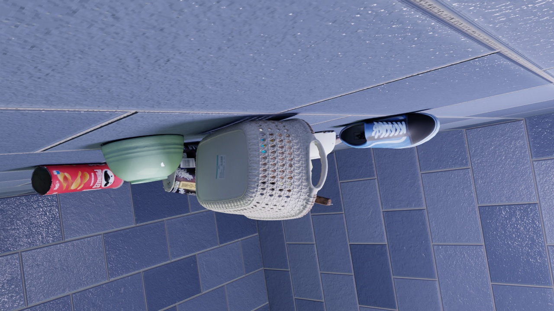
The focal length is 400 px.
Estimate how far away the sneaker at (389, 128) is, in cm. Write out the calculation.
Edges: (341, 142), (439, 125)
Real span parallel to the image plane ≈ 24.5 cm
Span in pixels = sqrt((439 - 341)^2 + (142 - 125)^2) = 99 px
Depth = focal length * real span / span in pixels = 400 * 24.5 / 99 = 99.0 cm
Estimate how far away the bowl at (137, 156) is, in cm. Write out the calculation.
Edges: (105, 161), (183, 150)
Real span parallel to the image plane ≈ 14.8 cm
Span in pixels = sqrt((183 - 105)^2 + (161 - 150)^2) = 79 px
Depth = focal length * real span / span in pixels = 400 * 14.8 / 79 = 74.9 cm
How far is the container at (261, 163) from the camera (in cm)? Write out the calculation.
Edges: (195, 169), (327, 169)
Real span parallel to the image plane ≈ 24.2 cm
Span in pixels = 327 - 195 = 132 px
Depth = focal length * real span / span in pixels = 400 * 24.2 / 132 = 73.3 cm
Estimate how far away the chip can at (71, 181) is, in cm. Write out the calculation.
Edges: (32, 187), (123, 180)
Real span parallel to the image plane ≈ 23.0 cm
Span in pixels = sqrt((123 - 32)^2 + (187 - 180)^2) = 91 px
Depth = focal length * real span / span in pixels = 400 * 23.0 / 91 = 101.1 cm
